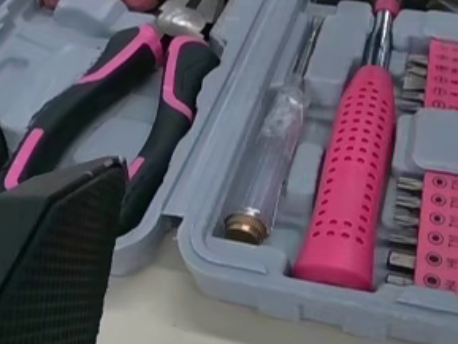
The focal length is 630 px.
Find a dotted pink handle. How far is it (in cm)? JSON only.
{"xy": [338, 254], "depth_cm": 18.4}
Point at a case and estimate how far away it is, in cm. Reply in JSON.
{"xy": [10, 53], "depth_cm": 27.2}
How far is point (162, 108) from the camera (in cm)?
23.5
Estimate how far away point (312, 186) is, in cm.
21.3
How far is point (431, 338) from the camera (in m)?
0.172
